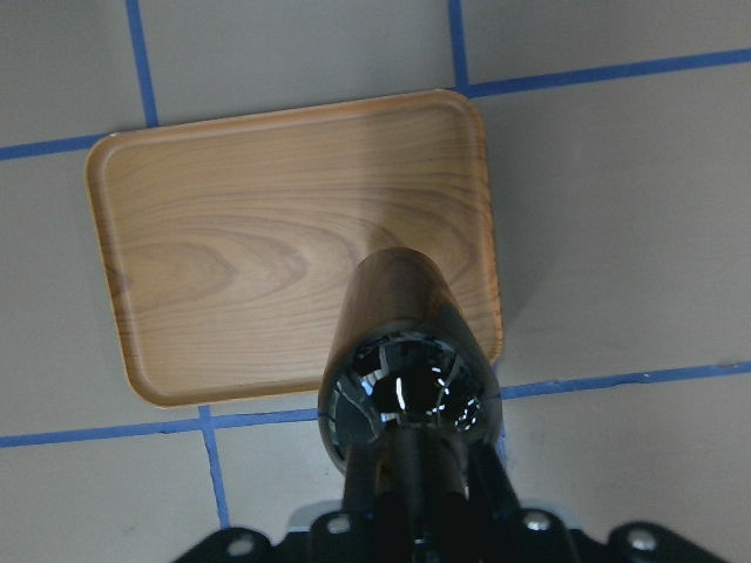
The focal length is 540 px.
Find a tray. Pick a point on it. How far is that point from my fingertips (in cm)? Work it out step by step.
Where the fingertips would meet: pixel (420, 478), depth ~ 16.0 cm
Tray: pixel (238, 223), depth ~ 43.1 cm
Forward = object depth - fingertip depth = 43.1 - 16.0 = 27.1 cm
Right of the fingertips ~ -12.4 cm
Down from the fingertips ~ -10.4 cm
Distance = sqrt(forward**2 + right**2 + down**2) = sqrt(27.1**2 + (-12.4)**2 + (-10.4)**2) = 31.6 cm
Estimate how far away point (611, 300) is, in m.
0.43
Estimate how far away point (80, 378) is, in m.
0.46
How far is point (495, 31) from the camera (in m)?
0.41
